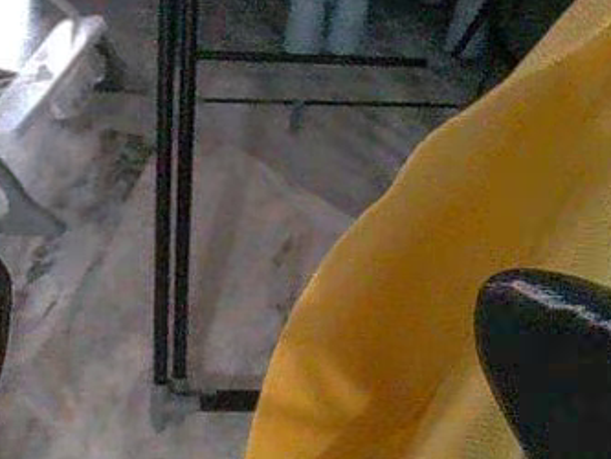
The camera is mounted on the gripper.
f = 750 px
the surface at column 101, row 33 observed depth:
100 cm
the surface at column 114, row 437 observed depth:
80 cm
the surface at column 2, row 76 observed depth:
117 cm
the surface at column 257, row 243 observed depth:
102 cm
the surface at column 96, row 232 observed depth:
98 cm
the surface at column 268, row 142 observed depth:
117 cm
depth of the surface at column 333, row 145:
118 cm
